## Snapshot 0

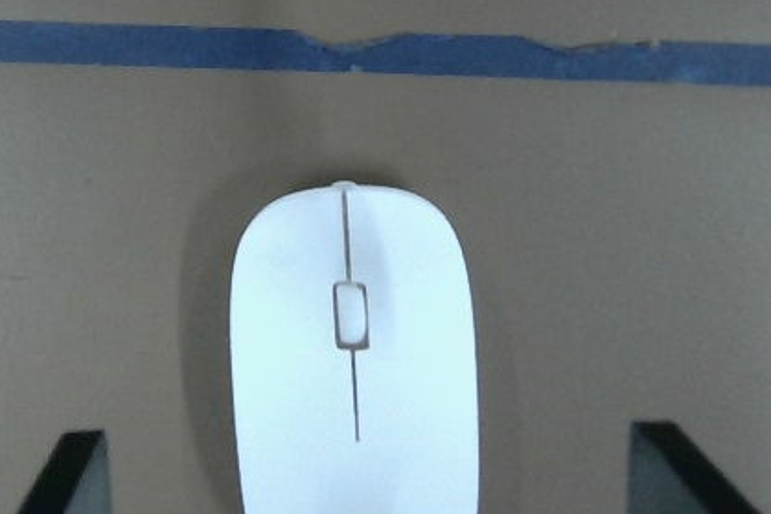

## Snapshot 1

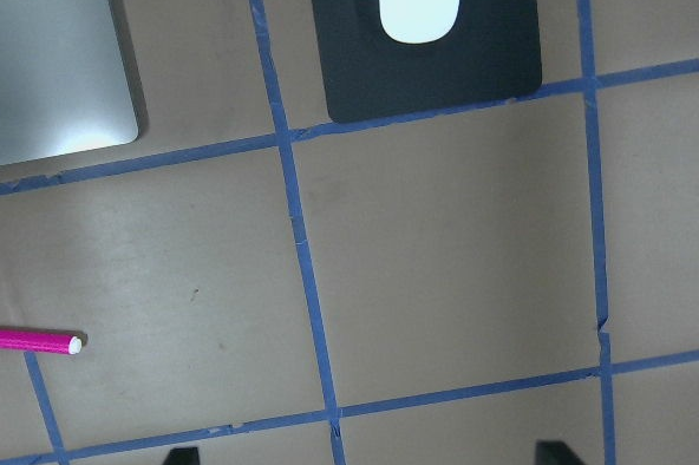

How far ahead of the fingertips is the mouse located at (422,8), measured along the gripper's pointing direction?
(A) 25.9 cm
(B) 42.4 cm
(A) 25.9 cm
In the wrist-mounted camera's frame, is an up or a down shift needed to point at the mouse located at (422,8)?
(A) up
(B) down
(A) up
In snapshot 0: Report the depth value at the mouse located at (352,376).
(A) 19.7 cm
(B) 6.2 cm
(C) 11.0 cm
(A) 19.7 cm
